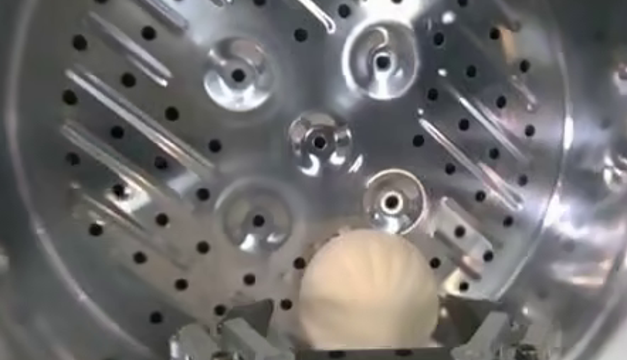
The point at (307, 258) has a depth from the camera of 253 mm.
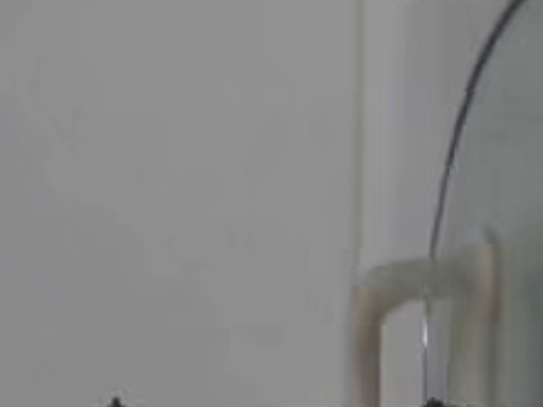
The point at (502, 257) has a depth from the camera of 331 mm.
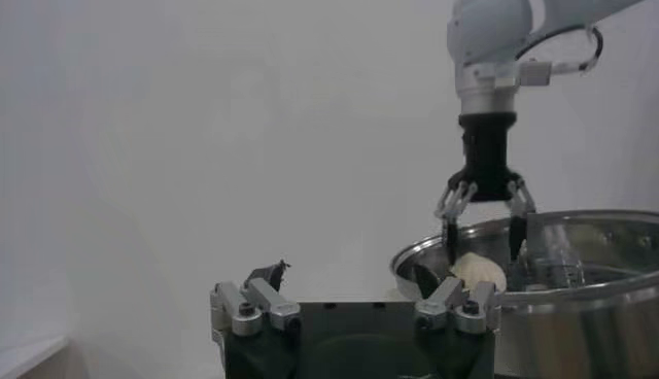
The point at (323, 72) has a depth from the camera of 675 mm.
